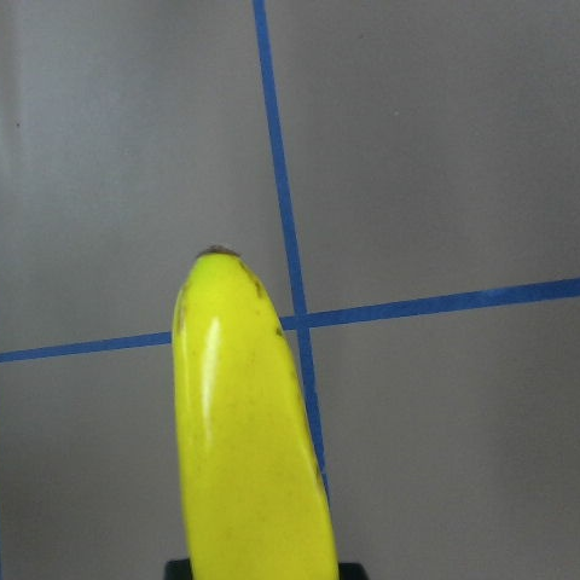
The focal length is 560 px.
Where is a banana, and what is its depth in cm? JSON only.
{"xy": [257, 520], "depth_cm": 13.8}
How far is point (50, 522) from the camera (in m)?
0.56
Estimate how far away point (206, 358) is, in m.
0.15
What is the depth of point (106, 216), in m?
0.52
